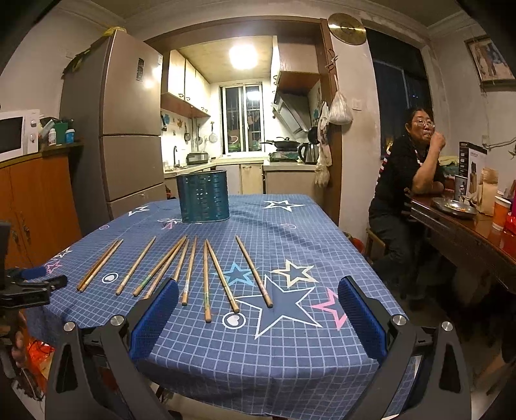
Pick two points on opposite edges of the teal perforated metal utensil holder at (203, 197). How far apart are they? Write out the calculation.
Actual size ~ 14.6 cm
Edge pixels: (178, 197), (228, 193)
Size in pixels = sqrt((228 - 178)**2 + (197 - 193)**2) = 50 px
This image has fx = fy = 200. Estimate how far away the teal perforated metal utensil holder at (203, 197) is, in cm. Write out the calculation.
Distance = focal length * actual size / size in pixels = 200 * 14.6 / 50 = 58.4 cm
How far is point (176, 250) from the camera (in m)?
0.38
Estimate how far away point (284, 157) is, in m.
2.14
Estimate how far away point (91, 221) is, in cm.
87.6
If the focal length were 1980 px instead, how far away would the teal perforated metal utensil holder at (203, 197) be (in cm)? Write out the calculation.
Distance = focal length * actual size / size in pixels = 1980 * 14.6 / 50 = 578.2 cm
